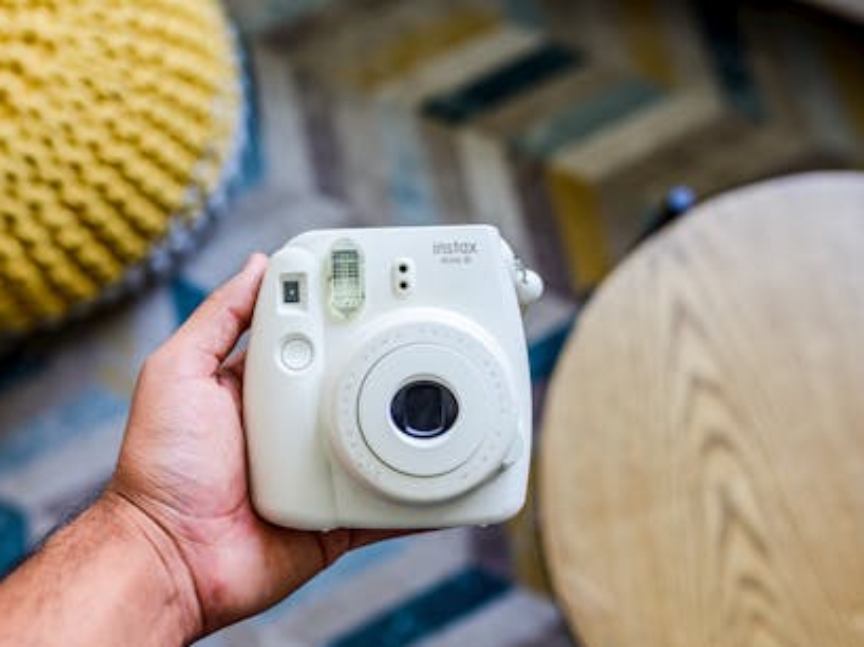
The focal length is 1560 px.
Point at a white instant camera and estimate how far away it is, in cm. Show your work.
Position in the image: (389, 379)
Edge pixels: (343, 525), (440, 227)
Size in pixels = √((440 - 343)² + (525 - 227)²) = 313 px
Physical size ≈ 12.2 cm
Distance = focal length × physical size / size in pixels = 1560 × 12.2 / 313 = 60.8 cm
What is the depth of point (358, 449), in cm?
59.7
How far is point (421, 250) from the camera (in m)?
0.606
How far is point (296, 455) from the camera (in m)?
0.612
